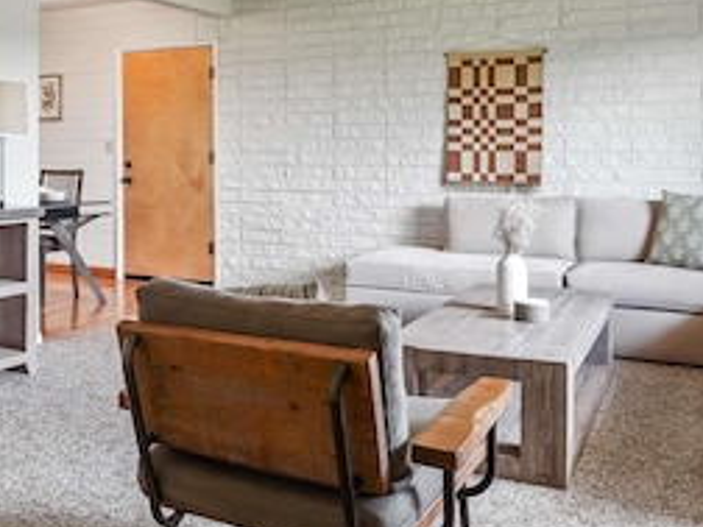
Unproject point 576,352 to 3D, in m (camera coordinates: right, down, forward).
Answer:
(0.71, 0.28, 3.16)

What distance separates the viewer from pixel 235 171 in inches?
255

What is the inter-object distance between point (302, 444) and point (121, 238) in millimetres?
5661

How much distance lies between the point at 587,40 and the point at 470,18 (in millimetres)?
712

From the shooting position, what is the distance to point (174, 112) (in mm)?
6748

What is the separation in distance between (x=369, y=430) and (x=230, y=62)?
5.19 meters

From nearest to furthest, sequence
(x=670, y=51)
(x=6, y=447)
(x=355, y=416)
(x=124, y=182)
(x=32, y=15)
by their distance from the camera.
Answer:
(x=355, y=416) < (x=6, y=447) < (x=32, y=15) < (x=670, y=51) < (x=124, y=182)

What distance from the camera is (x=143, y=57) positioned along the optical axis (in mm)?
6796

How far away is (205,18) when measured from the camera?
6454 millimetres

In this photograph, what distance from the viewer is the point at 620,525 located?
2755mm

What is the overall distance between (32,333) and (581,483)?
7.77 ft

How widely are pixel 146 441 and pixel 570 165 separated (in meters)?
4.34

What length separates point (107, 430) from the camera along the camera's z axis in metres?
3.26

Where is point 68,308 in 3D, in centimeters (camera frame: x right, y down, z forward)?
(-188, 30, 566)

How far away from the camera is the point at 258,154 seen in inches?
252

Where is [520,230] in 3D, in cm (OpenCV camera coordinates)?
(65, -15, 378)

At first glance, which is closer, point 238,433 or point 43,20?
point 238,433

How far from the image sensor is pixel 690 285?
4766mm

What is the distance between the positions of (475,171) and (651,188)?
100 centimetres

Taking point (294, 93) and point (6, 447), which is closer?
point (6, 447)

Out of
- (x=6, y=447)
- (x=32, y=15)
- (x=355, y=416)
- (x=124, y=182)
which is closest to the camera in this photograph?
(x=355, y=416)

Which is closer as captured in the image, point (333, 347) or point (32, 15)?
point (333, 347)

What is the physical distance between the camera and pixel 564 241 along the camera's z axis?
5.45 metres
